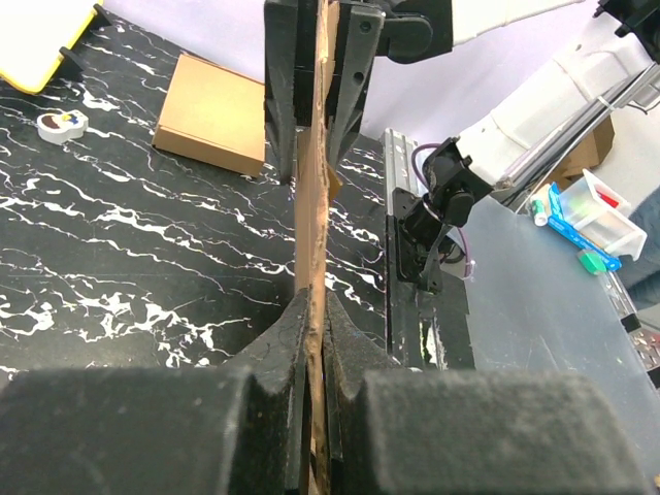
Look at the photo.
The actual distance between the spot at pixel <98, 294> and the spot at pixel <628, 48> is close to 54.0 centimeters.
The distance of the spot at pixel <201, 44> from the spot at pixel <20, 36> is about 32.9 centimeters.
In camera coordinates, the spot at pixel <20, 36> has a depth of 43.6 centimeters.
Between the spot at pixel <201, 44> and the spot at pixel <98, 294>, the one that lies farther from the camera is the spot at pixel <201, 44>.
Measured from the camera, the spot at pixel <528, 297> is 65.1 centimeters away.
